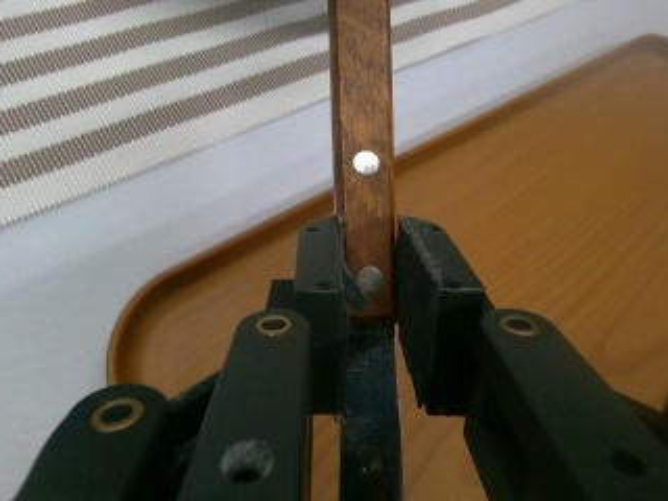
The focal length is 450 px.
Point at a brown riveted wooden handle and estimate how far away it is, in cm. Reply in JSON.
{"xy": [368, 115], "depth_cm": 9.9}
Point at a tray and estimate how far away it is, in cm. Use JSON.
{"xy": [589, 191], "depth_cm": 23.5}
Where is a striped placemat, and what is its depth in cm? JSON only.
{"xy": [49, 97], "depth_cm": 18.6}
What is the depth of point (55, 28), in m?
0.199
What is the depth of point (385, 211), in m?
0.097
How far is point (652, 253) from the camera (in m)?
0.229
